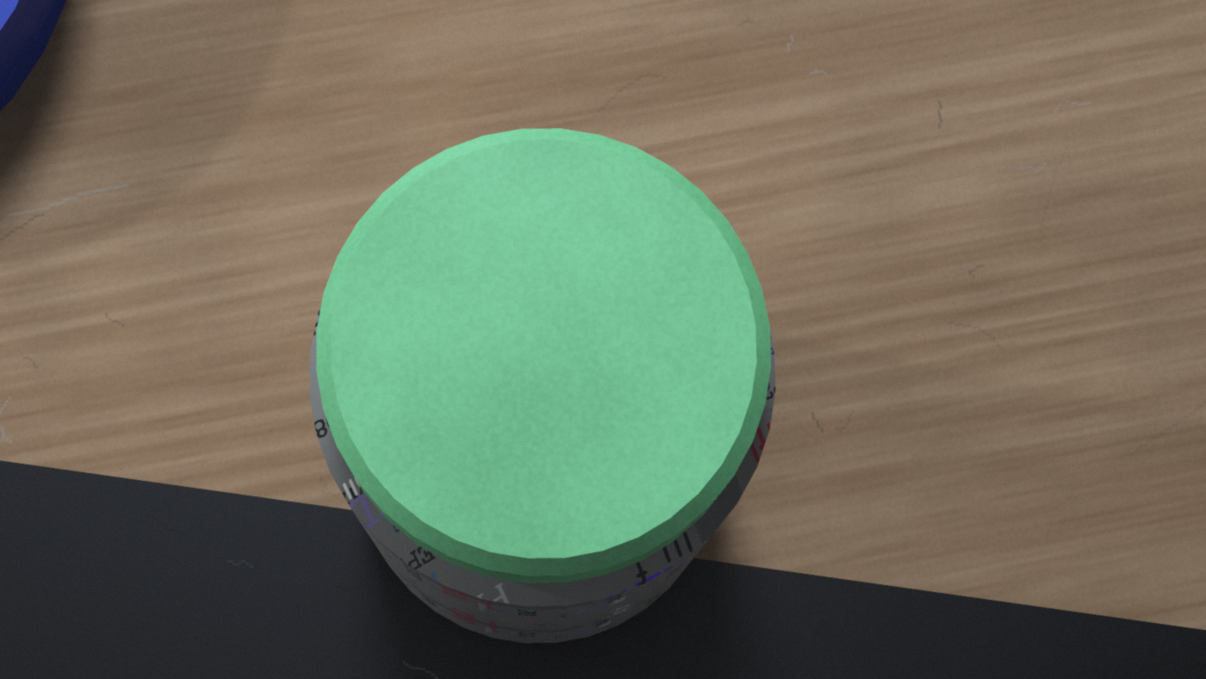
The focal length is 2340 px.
* **measured distance the jar located at [542, 380] to the surface at [398, 481]:** 0.022 m
* **Euclidean the surface at [546, 320]–the surface at [368, 432]:** 0.026 m
* **depth of the surface at [546, 320]:** 0.290 m
* **the surface at [541, 457] to the surface at [805, 380] dist:** 0.130 m
* **camera depth of the jar located at [542, 380]:** 0.289 m
* **camera-to-surface at [368, 432] distance:** 0.287 m
* **depth at the surface at [541, 457]:** 0.287 m
